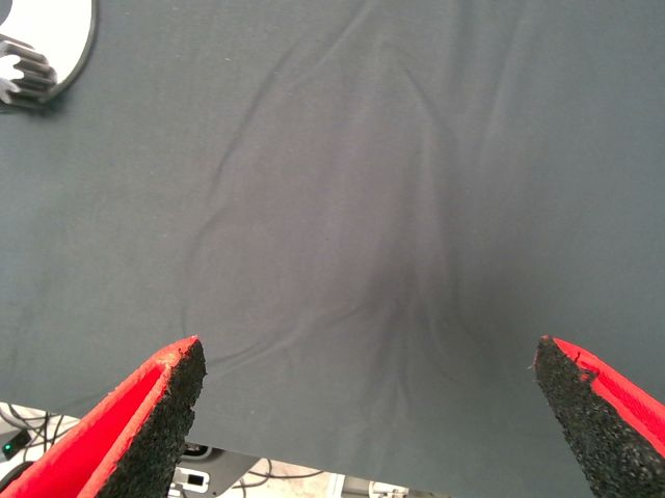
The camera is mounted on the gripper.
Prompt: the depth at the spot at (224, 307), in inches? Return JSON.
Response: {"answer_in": 11.1}

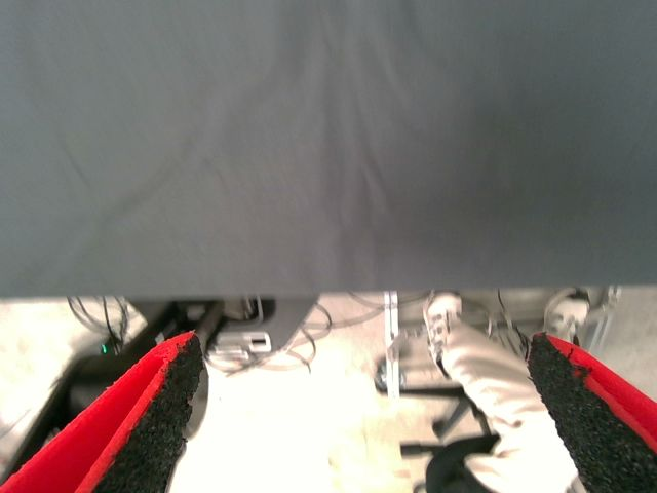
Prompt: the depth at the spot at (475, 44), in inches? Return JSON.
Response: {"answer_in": 7.2}

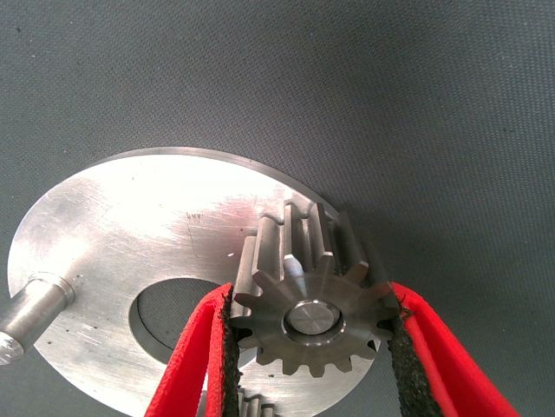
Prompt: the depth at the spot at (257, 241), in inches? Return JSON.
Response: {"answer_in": 3.4}

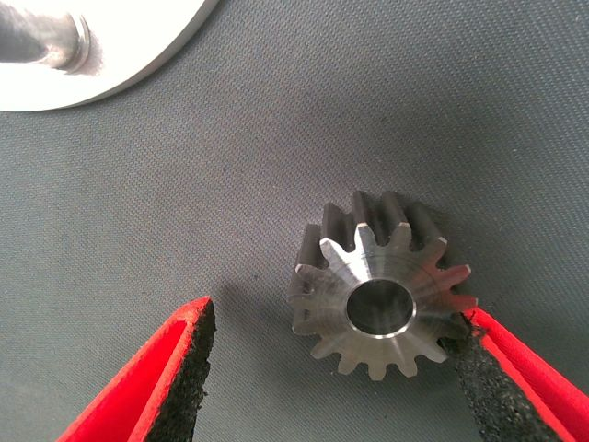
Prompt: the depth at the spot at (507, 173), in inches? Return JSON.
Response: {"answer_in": 3.5}

